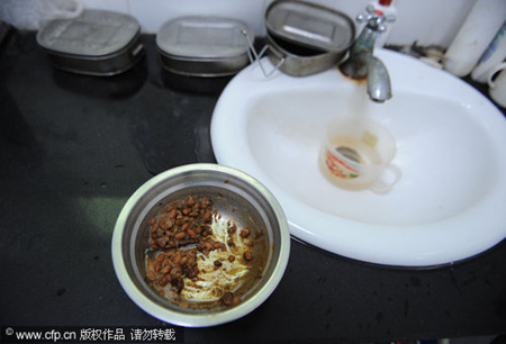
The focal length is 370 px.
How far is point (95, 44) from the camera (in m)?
0.611
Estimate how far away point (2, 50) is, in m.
0.664
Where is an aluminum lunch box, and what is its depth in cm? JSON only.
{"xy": [92, 43], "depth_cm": 61.3}
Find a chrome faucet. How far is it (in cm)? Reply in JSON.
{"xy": [367, 59], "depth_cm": 58.7}
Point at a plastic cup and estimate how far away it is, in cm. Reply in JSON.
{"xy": [359, 155], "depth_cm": 70.6}
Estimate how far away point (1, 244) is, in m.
0.472
